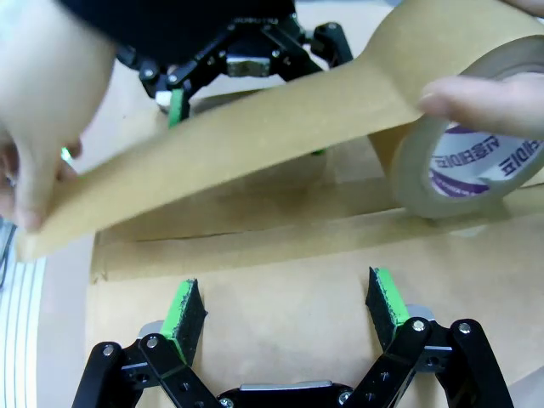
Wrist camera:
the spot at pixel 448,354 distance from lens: 8.5 centimetres.
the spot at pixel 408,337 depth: 8.9 centimetres.
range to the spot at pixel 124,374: 9.0 centimetres.
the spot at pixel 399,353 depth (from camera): 8.3 centimetres.
